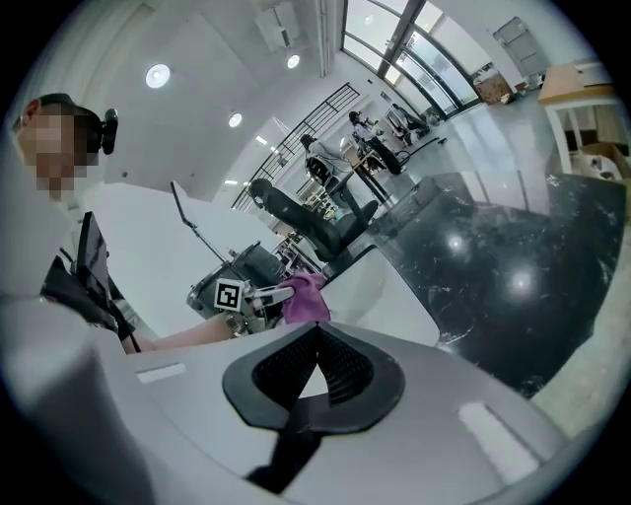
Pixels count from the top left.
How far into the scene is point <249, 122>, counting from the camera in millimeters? 3863 millimeters
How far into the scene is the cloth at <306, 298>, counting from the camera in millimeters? 379 millimeters
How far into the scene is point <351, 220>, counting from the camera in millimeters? 1069 millimeters
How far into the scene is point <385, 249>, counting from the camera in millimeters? 326 millimeters
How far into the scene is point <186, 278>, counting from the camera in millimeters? 1145 millimeters
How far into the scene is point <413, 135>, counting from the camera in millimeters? 3591 millimeters
